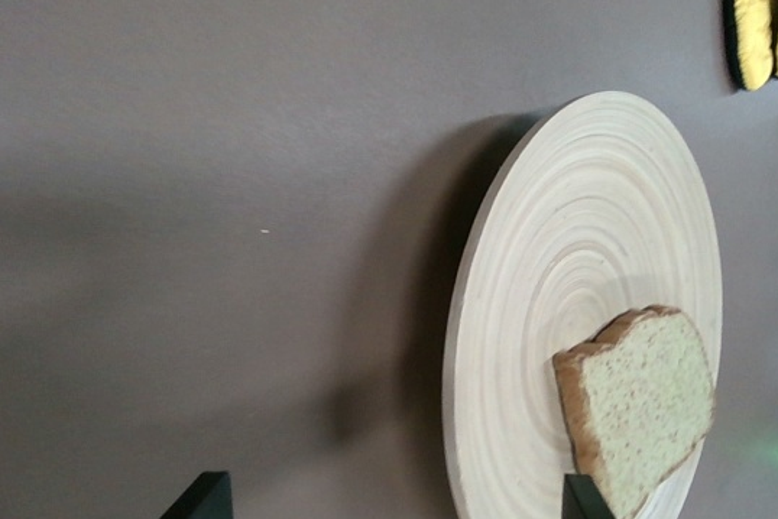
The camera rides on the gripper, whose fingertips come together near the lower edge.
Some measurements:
Operator: Tell me whether the round wooden plate at (593,227) is left or right of the end effector.
Robot: right
Operator: gripper pushed 14 centimetres where it points... still short of the round wooden plate at (593,227)? (Y/N)
Robot: Y
Operator: Which one, up or down in the camera frame, makes the tool point straight at the round wooden plate at (593,227)?
Robot: up
